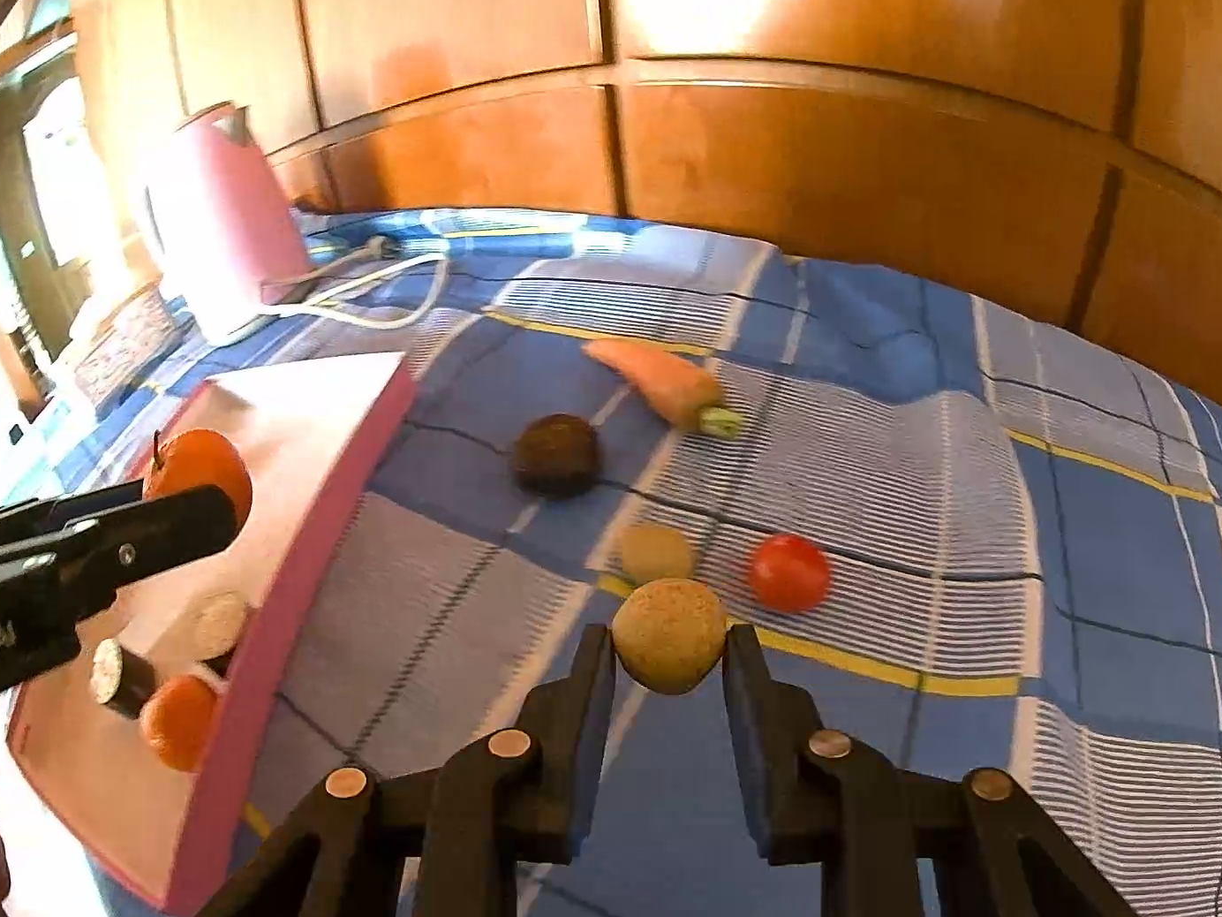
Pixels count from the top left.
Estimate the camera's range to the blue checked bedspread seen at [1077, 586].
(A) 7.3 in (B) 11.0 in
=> A
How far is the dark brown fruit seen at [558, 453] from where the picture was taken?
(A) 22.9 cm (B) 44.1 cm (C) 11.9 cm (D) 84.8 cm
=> A
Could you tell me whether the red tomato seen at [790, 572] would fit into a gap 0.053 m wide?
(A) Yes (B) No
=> A
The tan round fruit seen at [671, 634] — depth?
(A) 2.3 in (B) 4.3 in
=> B
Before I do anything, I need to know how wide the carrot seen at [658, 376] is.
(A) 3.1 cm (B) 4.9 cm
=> A
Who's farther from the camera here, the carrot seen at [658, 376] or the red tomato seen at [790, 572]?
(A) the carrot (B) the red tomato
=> A
